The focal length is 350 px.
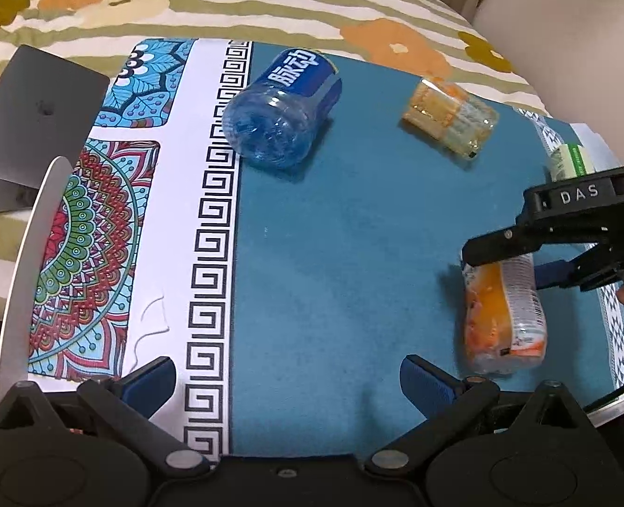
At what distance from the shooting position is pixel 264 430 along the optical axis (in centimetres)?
17.8

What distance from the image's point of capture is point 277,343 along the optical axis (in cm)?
20.2

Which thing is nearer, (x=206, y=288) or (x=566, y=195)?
(x=566, y=195)

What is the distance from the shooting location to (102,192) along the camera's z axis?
0.702ft

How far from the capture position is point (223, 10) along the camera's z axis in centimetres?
65.5

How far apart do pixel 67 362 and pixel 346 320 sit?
0.175 m

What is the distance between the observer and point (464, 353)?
22.8 centimetres

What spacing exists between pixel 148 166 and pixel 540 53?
126.5cm

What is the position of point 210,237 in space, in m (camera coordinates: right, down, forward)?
(-0.066, -0.011, 0.220)

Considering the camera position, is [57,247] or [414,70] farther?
[414,70]

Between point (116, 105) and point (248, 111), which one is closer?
point (248, 111)

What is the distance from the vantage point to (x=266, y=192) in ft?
0.802

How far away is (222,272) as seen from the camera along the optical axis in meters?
0.213

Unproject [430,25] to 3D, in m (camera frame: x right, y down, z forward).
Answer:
(0.362, -0.685, 0.840)

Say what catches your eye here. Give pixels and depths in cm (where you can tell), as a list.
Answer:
- teal cloth [342, 255]: 23.7 cm
- orange-labelled cup [503, 315]: 18.9 cm
- grey laptop [33, 124]: 36.5 cm
- flowered bedding [61, 11]
- yellow-orange cup [449, 117]: 27.3 cm
- blue plastic bottle [283, 110]: 20.9 cm

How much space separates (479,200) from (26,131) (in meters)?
0.578

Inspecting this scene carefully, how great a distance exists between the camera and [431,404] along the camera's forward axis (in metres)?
0.111

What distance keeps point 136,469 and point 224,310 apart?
15.4cm
